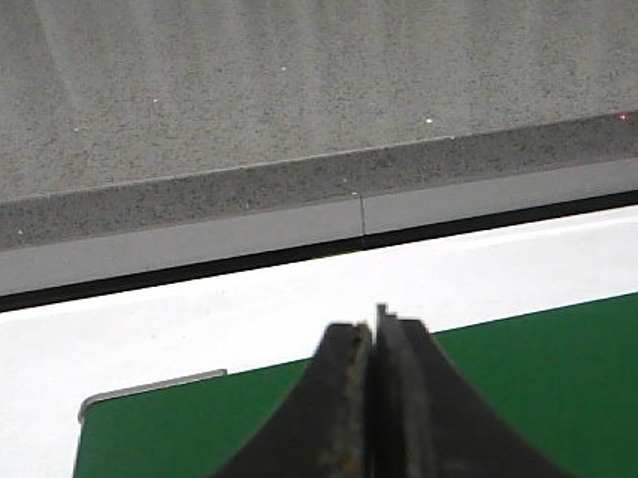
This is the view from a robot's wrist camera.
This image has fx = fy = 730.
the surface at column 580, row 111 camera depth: 570 millimetres
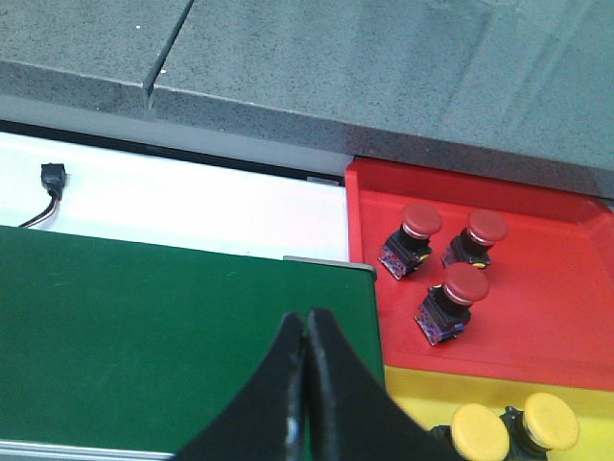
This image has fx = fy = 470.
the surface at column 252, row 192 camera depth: 521 millimetres
